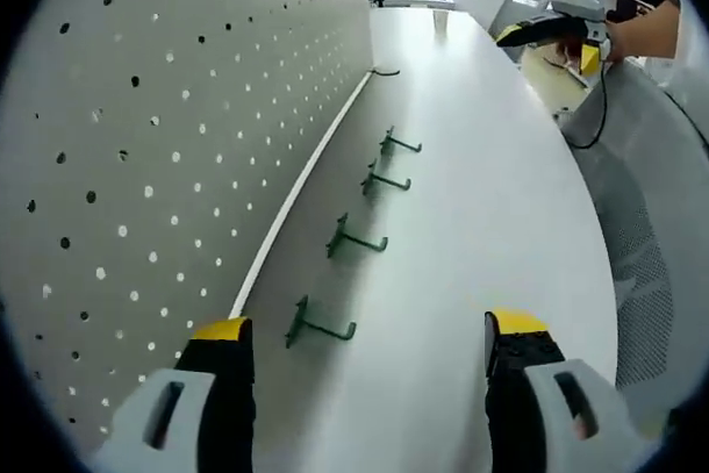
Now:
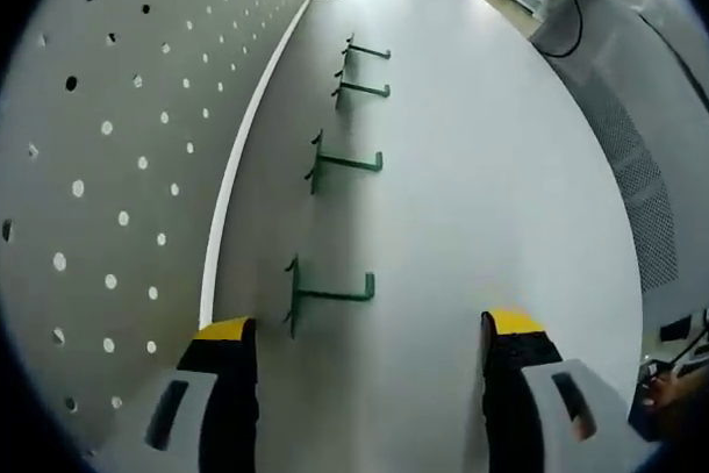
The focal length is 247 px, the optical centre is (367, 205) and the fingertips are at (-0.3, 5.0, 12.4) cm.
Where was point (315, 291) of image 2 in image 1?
[313, 324]
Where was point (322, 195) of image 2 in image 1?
[335, 261]
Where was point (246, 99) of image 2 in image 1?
[289, 184]
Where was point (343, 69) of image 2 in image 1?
[377, 160]
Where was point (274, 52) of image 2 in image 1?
[326, 132]
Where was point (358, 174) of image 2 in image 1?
[365, 253]
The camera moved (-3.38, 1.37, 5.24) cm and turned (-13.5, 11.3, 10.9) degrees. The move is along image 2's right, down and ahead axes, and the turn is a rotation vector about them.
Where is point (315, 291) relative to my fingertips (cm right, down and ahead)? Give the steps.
In image 1: (313, 324)
Lens distortion: small
With the camera's turn undone = (313, 324) rotated by (13.5, -11.3, -10.9) degrees = (284, 275)
Parallax in x = 284 − 315 = -31 px
Pixels from centre = 284 − 367 = -83 px
Depth = (focal length × move right − pixels from centre × move ahead) ÷ parallax = (247 × (-3.38) − (-83) × 5.24) ÷ (-31) = (-834.86 − (-434.92)) ÷ (-31) = -399.94 ÷ (-31) = 12.9 cm
Right of the camera ≈ -2.9 cm
Down from the camera ≈ 4.8 cm
From the fingertips = (right, down, depth) − fingertips = (-2.9, 4.8, 12.9) − (-0.3, 5.0, 12.4) = (-2.6, -0.2, 0.5) cm
Is that point where the fingertips would close? maybe
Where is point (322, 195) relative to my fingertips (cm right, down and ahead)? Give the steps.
In image 1: (335, 261)
Lens distortion: small
With the camera's turn undone = (335, 261) rotated by (13.5, -11.3, -10.9) degrees = (291, 213)
Parallax in x = 291 − 322 = -31 px
Pixels from centre = 291 − 367 = -76 px
Depth = (focal length × move right − pixels from centre × move ahead) ÷ parallax = (247 × (-3.38) − (-76) × 5.24) ÷ (-31) = (-834.86 − (-398.24)) ÷ (-31) = -436.62 ÷ (-31) = 14.1 cm
Right of the camera = (x − centre x) × depth ÷ focal length = (322 − 367) × 14.1 ÷ 247 = -2.6 cm
Down from the camera = (y − centre y) × depth ÷ focal length = (195 − 205) × 14.1 ÷ 247 = -0.6 cm
From the fingertips = (right, down, depth) − fingertips = (-2.6, -0.6, 14.1) − (-0.3, 5.0, 12.4) = (-2.3, -5.6, 1.7) cm
Is that point where the fingertips would close? no
